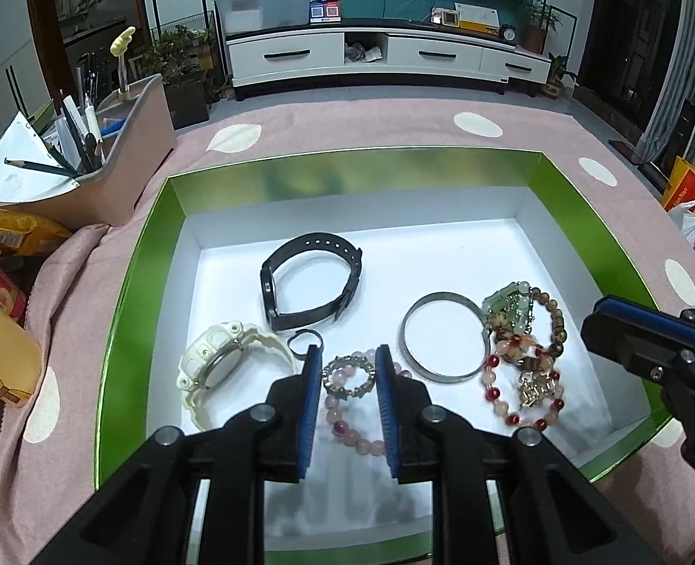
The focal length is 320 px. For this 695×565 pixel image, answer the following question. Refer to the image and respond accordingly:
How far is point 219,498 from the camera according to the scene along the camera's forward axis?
50 mm

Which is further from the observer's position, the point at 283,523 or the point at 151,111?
the point at 151,111

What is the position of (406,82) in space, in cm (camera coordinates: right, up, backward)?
(34.0, 114.7, -153.2)

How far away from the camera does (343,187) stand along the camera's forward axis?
20.3 centimetres

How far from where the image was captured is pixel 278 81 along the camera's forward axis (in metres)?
1.417

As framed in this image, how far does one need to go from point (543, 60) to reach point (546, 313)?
2.251 meters

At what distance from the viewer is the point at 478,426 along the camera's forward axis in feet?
0.501

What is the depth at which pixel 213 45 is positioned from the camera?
4.092 ft

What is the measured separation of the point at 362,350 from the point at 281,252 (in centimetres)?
7.8

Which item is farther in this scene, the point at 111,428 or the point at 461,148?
the point at 461,148

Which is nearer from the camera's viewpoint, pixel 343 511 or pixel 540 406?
pixel 343 511

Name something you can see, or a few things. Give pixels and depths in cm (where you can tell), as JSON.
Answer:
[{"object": "red-and-peach bead bracelet", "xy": [522, 387]}, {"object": "black watch", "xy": [311, 282], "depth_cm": 21.2}]

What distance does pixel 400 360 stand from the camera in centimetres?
17.8

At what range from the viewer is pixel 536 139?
1.180 ft

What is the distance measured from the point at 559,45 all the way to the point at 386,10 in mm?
1419

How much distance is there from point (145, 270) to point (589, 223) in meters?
0.269

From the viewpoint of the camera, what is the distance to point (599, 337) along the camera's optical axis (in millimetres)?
95

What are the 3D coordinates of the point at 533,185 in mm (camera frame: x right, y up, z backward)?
(150, 77, -215)
